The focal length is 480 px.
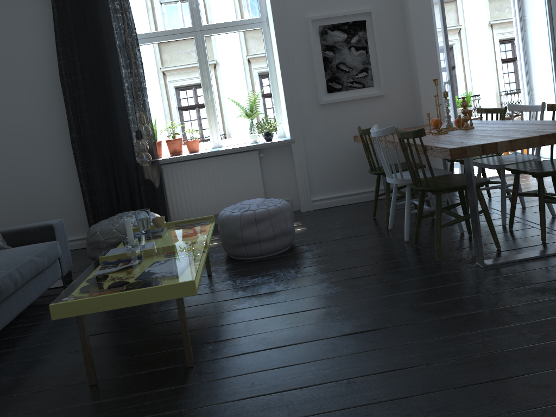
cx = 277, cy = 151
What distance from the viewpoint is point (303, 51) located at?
16.0 feet

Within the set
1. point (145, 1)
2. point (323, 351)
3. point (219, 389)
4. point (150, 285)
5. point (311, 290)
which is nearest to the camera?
point (219, 389)

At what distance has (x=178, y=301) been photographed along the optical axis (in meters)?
2.06

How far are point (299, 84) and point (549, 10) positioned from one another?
8.85 feet

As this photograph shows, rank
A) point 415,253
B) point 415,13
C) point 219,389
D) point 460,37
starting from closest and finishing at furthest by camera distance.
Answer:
1. point 219,389
2. point 415,253
3. point 415,13
4. point 460,37

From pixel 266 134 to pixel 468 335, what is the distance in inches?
130

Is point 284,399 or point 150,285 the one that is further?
point 150,285

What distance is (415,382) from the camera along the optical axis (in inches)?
68.2

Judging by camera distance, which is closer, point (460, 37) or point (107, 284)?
point (107, 284)

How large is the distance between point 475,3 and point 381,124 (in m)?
10.2

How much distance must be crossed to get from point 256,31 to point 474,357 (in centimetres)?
419

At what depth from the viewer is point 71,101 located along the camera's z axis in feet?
15.1

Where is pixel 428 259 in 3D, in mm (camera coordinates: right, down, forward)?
(942, 676, 2999)

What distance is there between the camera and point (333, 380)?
71.7 inches

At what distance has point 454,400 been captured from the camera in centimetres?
160

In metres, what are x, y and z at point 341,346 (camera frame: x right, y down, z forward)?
(0.28, 0.84, 2.08)

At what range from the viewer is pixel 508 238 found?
10.4 feet

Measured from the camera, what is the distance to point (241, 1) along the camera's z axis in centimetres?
527

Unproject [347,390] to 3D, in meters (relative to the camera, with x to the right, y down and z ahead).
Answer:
(0.25, 0.87, 1.75)

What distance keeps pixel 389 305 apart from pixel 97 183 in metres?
3.25

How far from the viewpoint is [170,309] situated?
2804 millimetres

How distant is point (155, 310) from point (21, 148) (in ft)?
9.17

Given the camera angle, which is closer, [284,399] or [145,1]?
[284,399]
